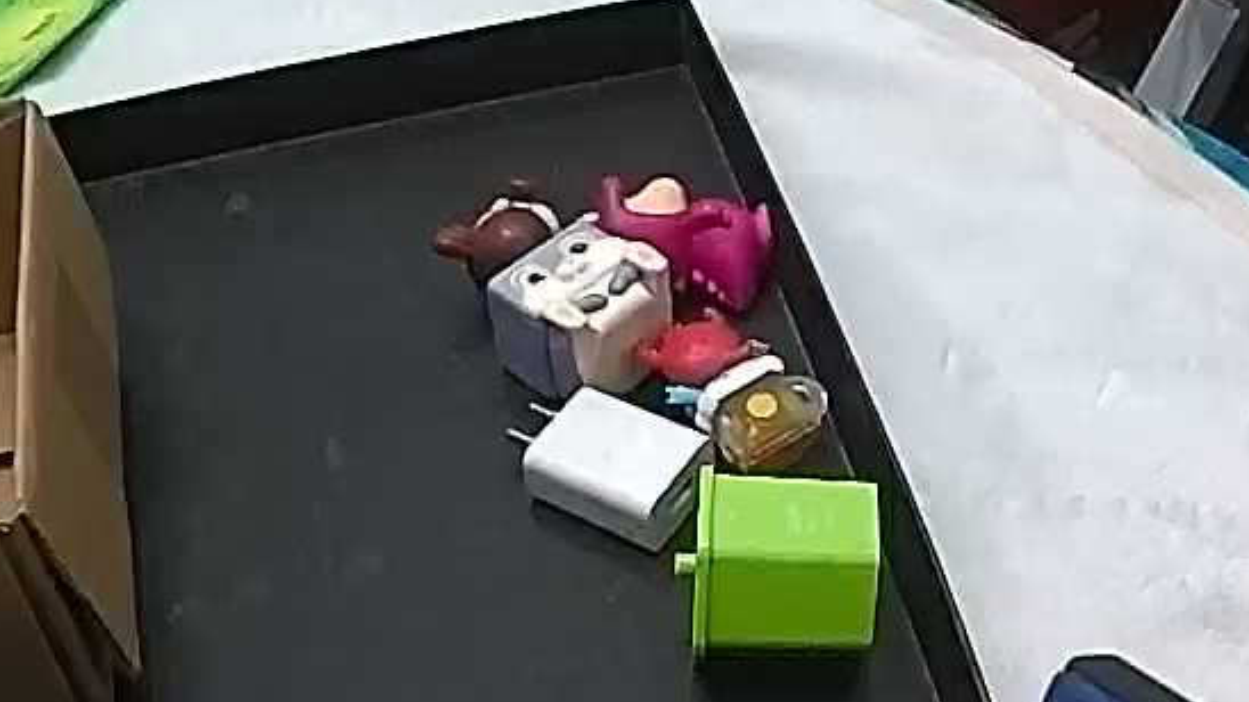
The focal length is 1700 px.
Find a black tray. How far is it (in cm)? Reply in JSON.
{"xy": [418, 680], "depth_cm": 46.9}
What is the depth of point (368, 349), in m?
0.577
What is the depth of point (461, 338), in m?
0.573
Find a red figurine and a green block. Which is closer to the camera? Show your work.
Red figurine: at (723, 247), depth ≈ 55.3 cm
Green block: at (785, 557), depth ≈ 42.5 cm
Depths: 42.5 < 55.3
Closer: green block
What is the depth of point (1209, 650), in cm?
43.1
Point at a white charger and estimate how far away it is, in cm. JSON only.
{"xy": [621, 463], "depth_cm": 49.5}
